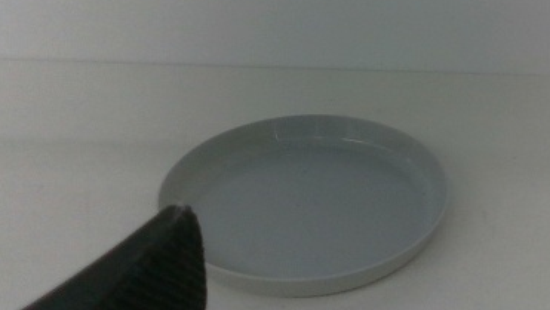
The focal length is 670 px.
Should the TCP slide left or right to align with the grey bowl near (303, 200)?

left

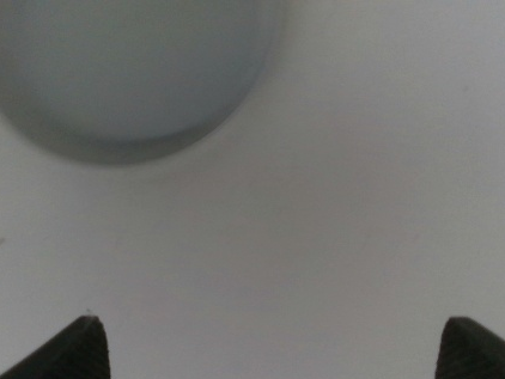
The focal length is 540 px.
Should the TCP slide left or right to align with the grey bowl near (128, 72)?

left

